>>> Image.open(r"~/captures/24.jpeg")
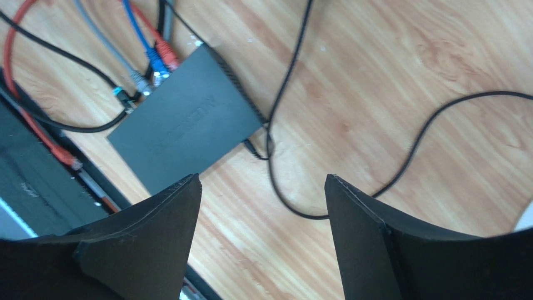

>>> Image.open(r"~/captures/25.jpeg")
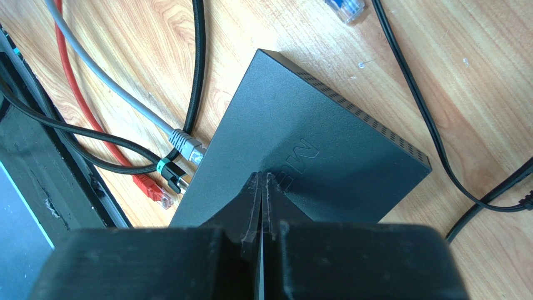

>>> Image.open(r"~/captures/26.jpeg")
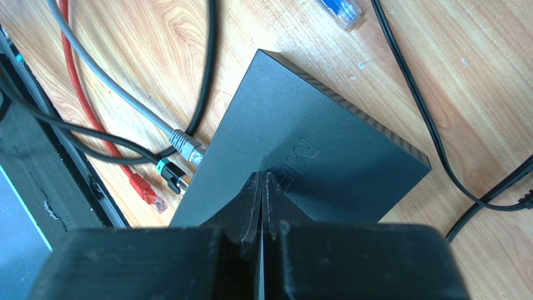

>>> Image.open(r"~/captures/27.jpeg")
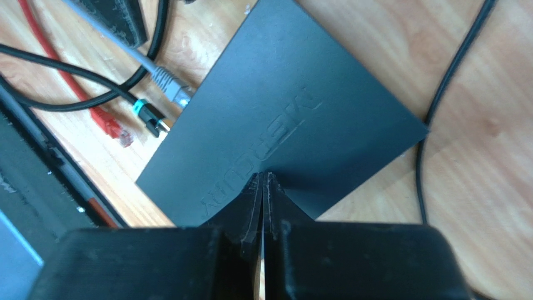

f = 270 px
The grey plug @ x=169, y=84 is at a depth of 16.9 centimeters.
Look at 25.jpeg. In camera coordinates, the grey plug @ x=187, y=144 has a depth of 18.3 centimeters.
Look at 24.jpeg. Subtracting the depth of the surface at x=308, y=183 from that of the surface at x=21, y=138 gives 6.5 centimeters.
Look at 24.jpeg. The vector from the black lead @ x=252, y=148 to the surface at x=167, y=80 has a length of 11.2 centimeters.
